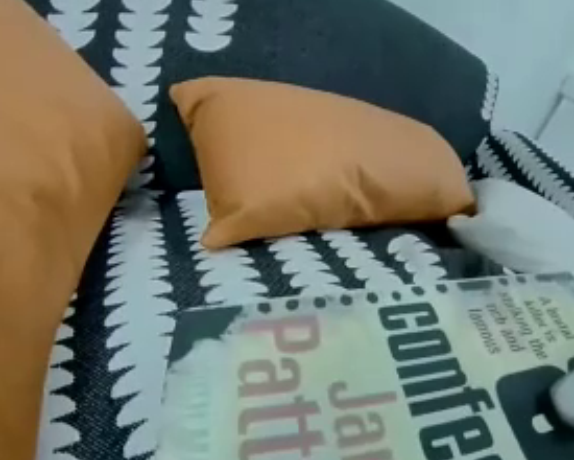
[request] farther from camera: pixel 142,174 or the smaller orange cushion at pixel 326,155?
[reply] pixel 142,174
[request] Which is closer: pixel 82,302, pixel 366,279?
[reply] pixel 82,302
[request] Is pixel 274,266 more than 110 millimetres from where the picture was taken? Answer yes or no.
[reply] yes
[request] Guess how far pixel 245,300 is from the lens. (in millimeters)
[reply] roughly 226 millimetres
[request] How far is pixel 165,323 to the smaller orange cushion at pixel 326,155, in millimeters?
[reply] roughly 192 millimetres
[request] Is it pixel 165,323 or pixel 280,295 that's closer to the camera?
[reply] pixel 165,323
